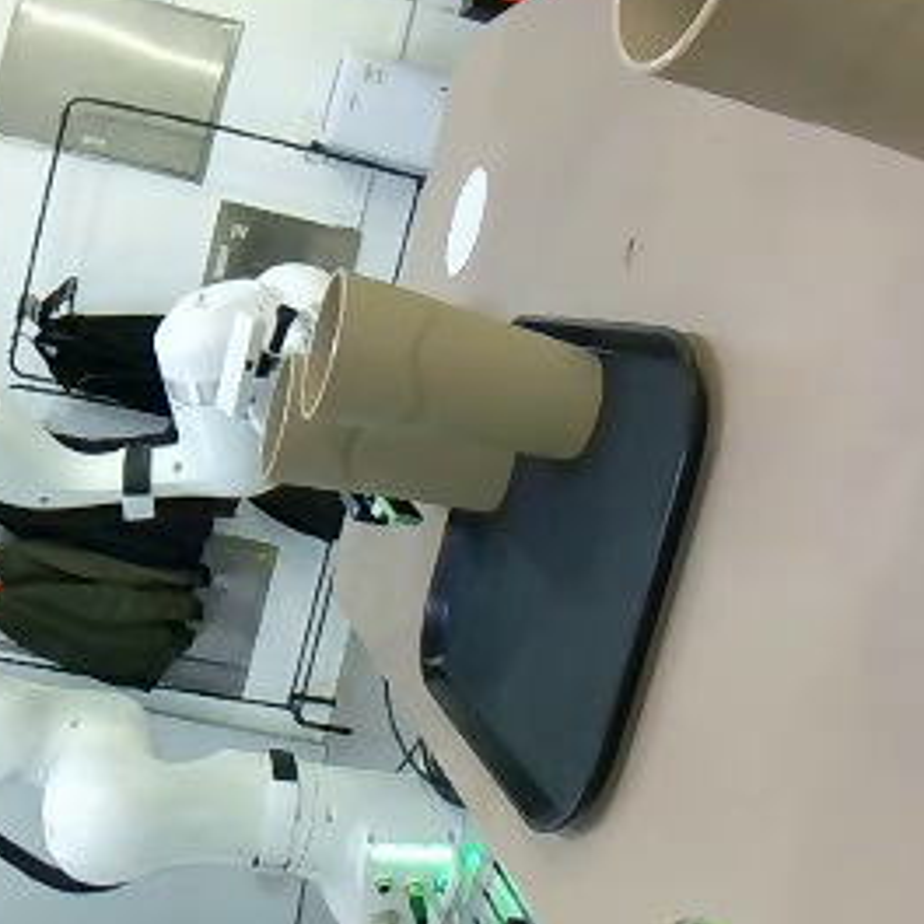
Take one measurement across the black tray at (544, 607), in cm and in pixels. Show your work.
True span ≈ 26.5 cm
Opposite edges: (493, 771), (630, 326)
Span in pixels = √((630 - 493)² + (771 - 326)²) = 466 px
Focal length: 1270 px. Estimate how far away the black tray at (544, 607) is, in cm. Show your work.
Depth = focal length × true span / span in pixels = 1270 × 26.5 / 466 = 72.2 cm
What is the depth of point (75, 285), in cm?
417.1
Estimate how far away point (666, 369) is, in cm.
60.5
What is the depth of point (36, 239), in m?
4.176
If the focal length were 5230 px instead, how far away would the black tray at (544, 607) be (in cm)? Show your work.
Depth = focal length × true span / span in pixels = 5230 × 26.5 / 466 = 297.4 cm
